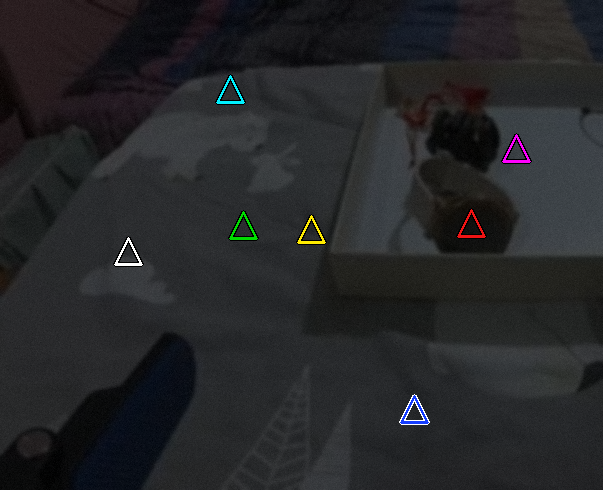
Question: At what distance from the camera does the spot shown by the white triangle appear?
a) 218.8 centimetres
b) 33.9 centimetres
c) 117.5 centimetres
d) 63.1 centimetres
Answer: b

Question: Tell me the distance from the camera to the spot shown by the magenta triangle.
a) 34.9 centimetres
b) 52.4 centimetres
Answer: a

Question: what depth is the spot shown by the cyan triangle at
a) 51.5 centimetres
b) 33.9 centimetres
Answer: a

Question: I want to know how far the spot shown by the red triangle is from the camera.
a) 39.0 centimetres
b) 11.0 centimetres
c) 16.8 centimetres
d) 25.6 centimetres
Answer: d

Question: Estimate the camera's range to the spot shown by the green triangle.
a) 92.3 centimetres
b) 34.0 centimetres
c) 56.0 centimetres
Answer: b

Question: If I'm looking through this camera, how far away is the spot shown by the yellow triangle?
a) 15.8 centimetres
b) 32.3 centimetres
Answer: b

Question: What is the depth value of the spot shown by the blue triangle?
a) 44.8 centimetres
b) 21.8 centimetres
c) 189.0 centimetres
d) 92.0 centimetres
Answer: b

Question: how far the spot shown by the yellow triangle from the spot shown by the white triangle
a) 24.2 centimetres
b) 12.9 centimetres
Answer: b

